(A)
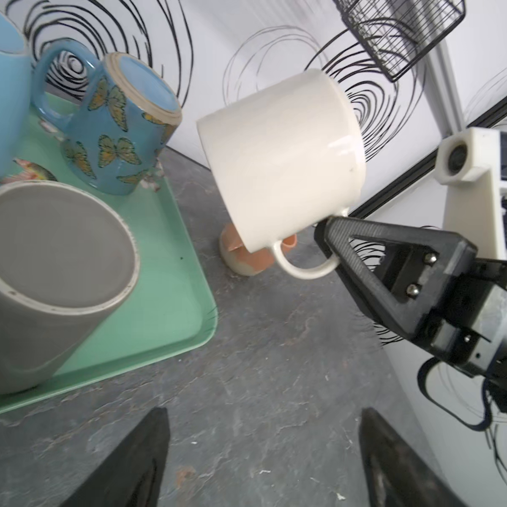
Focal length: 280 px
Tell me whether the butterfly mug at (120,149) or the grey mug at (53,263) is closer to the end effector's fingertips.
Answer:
the grey mug
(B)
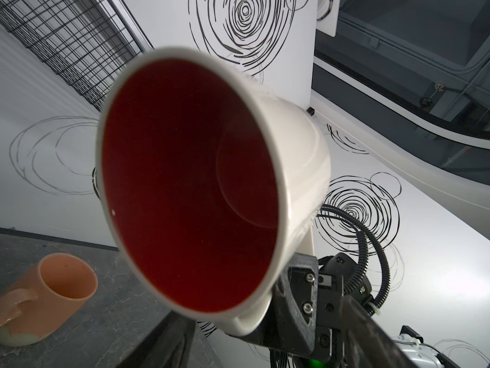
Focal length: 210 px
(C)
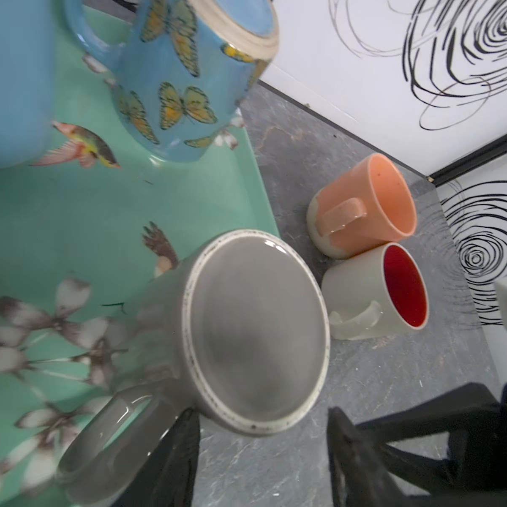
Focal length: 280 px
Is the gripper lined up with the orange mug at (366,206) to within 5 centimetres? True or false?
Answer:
false
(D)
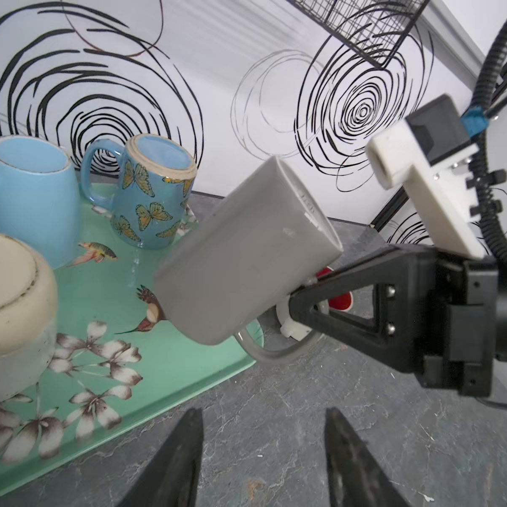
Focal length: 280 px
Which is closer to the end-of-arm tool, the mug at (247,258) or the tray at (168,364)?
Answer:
the mug
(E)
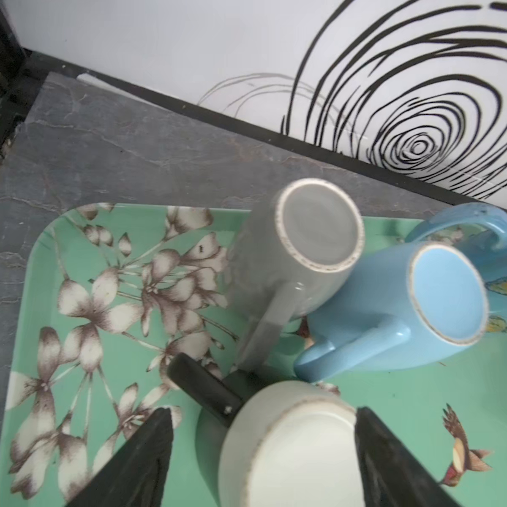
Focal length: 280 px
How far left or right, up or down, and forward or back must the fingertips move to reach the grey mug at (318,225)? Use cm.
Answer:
right: 3.1 centimetres, up: 3.3 centimetres, forward: 8.3 centimetres
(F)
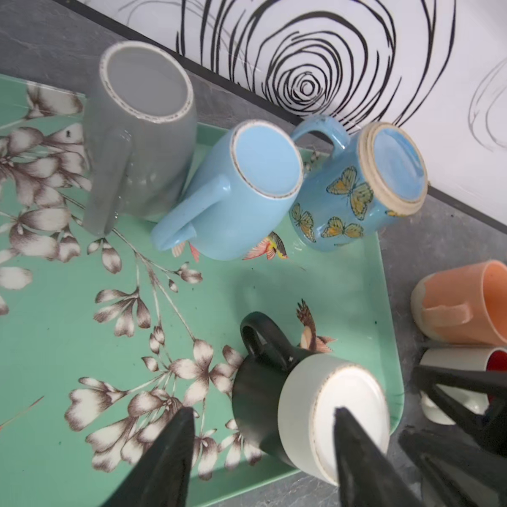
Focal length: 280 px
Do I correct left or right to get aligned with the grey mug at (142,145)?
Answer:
left
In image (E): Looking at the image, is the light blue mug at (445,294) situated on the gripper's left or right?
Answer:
right
